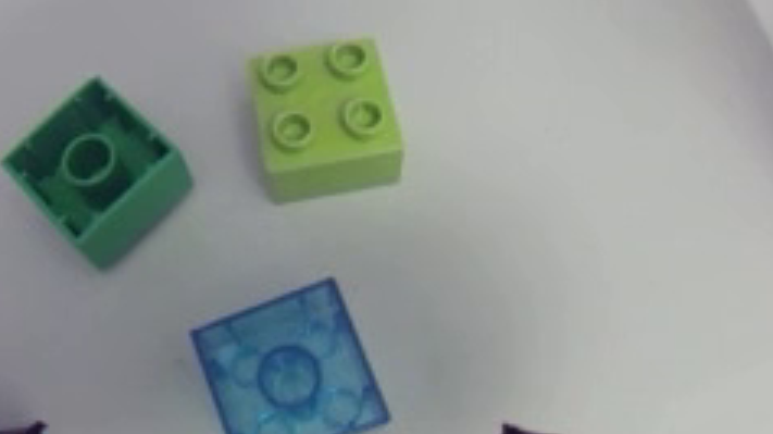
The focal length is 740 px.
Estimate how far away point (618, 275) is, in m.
0.17
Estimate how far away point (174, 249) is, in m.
0.18
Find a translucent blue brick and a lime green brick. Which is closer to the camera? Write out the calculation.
Translucent blue brick: at (285, 360), depth ~ 14.8 cm
Lime green brick: at (321, 86), depth ~ 17.0 cm
Comparison: 14.8 < 17.0
Closer to the camera: translucent blue brick
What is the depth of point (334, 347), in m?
0.15
